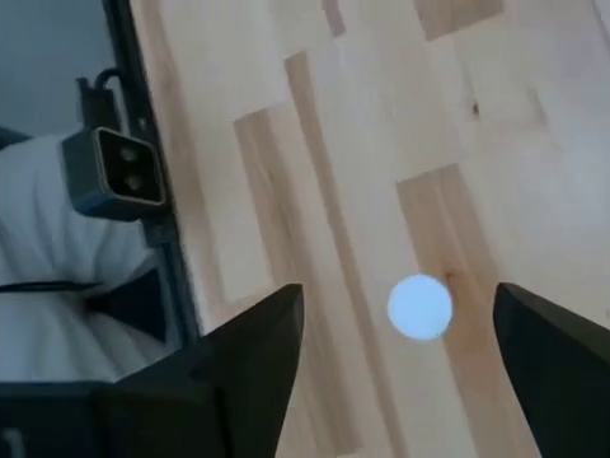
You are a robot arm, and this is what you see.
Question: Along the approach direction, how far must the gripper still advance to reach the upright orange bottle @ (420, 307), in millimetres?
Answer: 53 millimetres more.

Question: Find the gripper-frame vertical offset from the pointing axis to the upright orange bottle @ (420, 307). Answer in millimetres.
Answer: It's 35 millimetres down.

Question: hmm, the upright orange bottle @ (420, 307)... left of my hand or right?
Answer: My answer: right.

